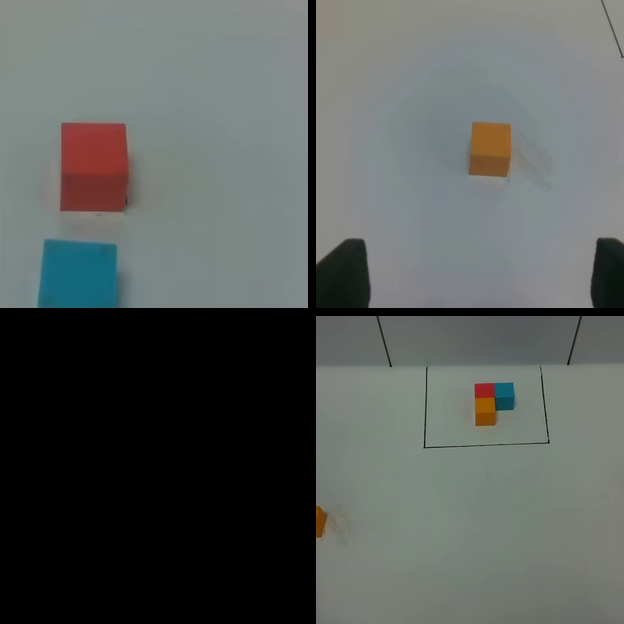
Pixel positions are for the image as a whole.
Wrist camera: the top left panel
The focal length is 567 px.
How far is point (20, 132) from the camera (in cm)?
42.6
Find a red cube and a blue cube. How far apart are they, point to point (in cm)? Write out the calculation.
Red cube: pixel (95, 166), depth: about 35.8 cm
Blue cube: pixel (76, 288), depth: about 31.7 cm
Offset in the image plane: about 6.9 cm
Depth offset = 35.8 - 31.7 = 4.1 cm
Straight-line distance = sqrt(offset in the image plane^2 + depth offset^2) = sqrt(6.9^2 + 4.1^2) = 8.0 cm
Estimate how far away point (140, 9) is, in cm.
51.7
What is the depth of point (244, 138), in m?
0.435
